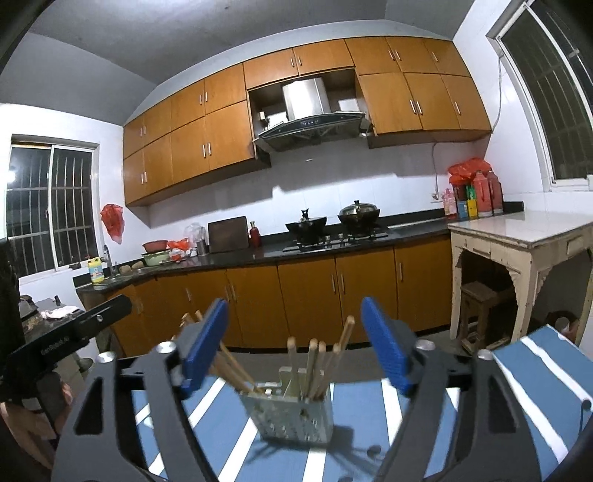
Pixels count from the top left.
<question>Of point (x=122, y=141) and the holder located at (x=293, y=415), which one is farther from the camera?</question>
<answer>point (x=122, y=141)</answer>
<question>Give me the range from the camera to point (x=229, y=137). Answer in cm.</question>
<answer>166.8</answer>
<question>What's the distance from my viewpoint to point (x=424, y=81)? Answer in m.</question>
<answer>1.299</answer>
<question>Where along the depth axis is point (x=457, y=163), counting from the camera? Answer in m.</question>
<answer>1.663</answer>
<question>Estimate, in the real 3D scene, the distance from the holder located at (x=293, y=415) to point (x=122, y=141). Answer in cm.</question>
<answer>300.9</answer>
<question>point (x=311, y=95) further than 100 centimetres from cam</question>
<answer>yes</answer>
